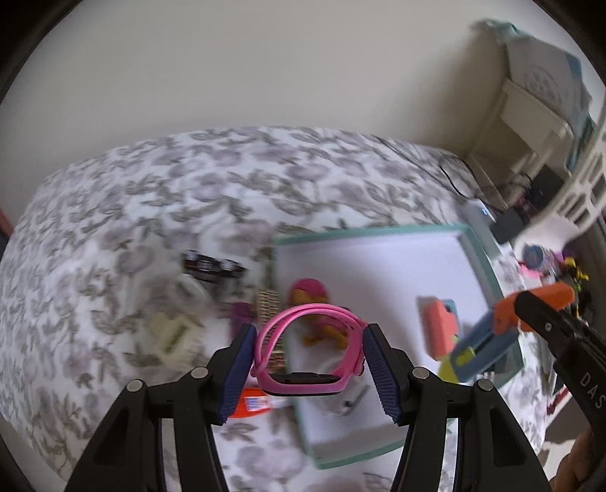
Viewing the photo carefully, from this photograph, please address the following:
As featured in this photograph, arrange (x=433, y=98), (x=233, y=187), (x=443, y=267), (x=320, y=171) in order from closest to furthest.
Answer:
(x=443, y=267)
(x=233, y=187)
(x=320, y=171)
(x=433, y=98)

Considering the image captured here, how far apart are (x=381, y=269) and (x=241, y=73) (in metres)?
0.445

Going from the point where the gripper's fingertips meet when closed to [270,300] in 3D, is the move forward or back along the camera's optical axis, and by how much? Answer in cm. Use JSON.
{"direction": "forward", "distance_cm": 9.7}

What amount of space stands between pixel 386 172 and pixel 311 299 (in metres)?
0.289

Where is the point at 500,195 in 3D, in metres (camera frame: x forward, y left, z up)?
(0.397, -0.468, 0.171)

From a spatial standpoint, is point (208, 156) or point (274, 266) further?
point (208, 156)

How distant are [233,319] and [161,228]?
174 millimetres

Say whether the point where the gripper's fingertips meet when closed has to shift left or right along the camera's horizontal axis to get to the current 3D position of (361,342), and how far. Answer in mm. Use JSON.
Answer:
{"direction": "right", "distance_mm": 30}

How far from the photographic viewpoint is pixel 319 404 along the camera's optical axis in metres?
0.189

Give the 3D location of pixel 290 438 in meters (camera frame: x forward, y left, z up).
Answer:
(0.176, 0.015, -0.161)

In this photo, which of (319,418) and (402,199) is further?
(402,199)

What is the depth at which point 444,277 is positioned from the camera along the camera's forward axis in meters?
0.275

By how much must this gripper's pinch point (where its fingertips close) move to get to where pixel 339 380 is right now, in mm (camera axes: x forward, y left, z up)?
(-19, -18, -25)

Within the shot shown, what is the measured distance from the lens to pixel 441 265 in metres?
0.283

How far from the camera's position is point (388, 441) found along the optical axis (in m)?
0.175

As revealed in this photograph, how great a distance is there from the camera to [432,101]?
1.264ft

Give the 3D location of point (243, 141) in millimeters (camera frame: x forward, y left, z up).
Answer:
(381, 119, 235)

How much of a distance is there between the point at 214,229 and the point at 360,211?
0.195m

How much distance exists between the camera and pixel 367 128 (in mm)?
452

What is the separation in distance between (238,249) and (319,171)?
0.611ft

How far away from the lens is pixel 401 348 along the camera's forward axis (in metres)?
0.225

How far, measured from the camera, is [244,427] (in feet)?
0.578

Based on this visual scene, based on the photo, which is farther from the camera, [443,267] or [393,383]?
[443,267]

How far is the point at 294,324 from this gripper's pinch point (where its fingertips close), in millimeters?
104

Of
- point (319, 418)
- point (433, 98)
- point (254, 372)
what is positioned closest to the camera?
point (254, 372)

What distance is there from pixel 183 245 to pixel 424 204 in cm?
36.6

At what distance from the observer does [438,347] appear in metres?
0.215
